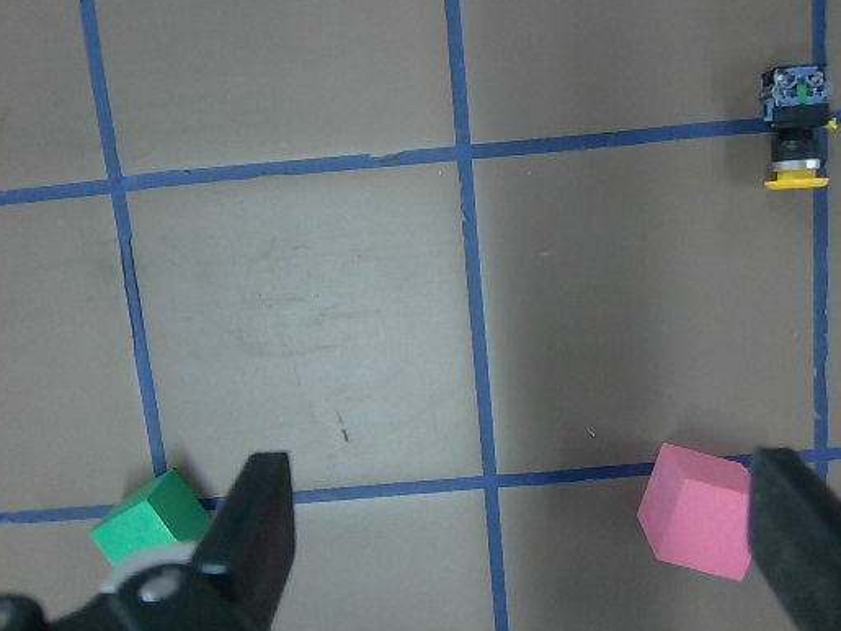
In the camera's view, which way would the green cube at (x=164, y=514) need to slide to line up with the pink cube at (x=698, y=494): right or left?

right

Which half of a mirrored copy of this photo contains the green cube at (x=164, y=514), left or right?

right

